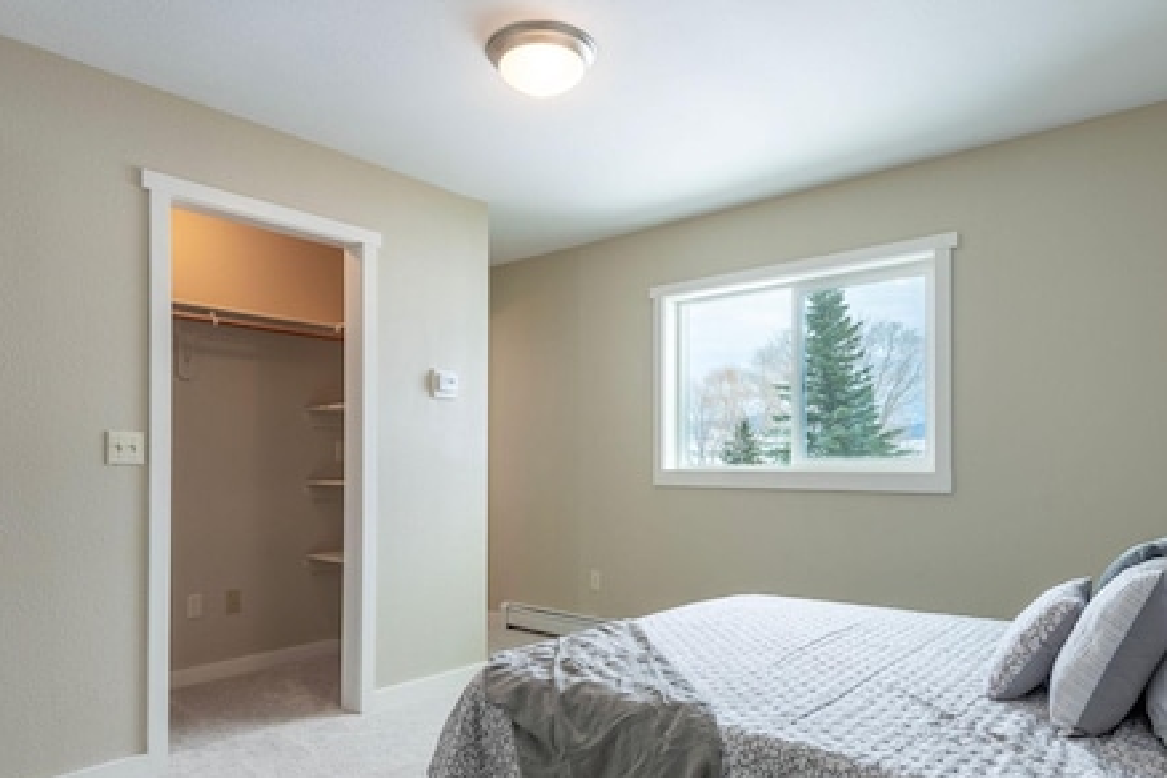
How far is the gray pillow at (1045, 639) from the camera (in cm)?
169.1
